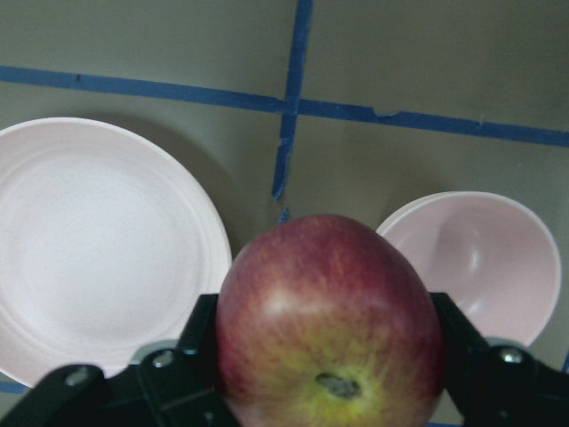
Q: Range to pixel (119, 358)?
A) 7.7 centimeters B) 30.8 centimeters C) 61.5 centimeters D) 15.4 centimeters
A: B
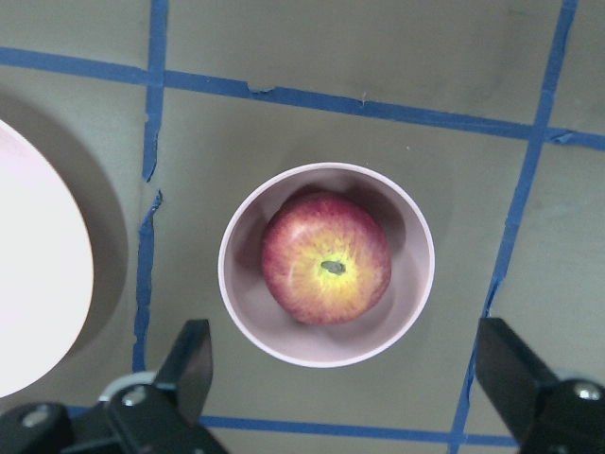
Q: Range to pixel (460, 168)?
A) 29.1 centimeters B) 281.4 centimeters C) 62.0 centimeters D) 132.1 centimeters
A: A
